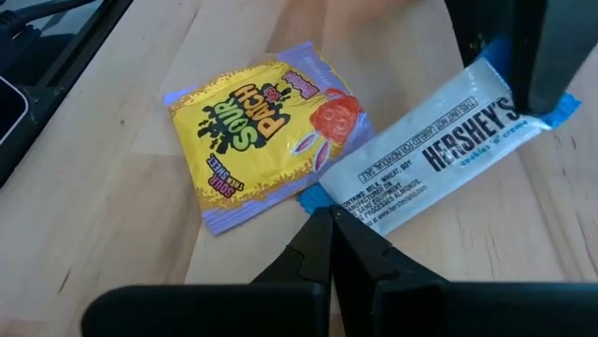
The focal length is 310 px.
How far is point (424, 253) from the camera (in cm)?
10.2
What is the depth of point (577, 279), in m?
0.095
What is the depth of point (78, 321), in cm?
9.8
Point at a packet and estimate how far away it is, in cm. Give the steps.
Pixel: (273, 122)
Endpoints: (189, 165), (358, 102)
Size in the image = sqrt((358 - 189)^2 + (165 - 102)^2) = 180 px
True size ≈ 7.0 cm
Distance = focal length * true size / size in the image = 310 * 7.0 / 180 = 12.1 cm
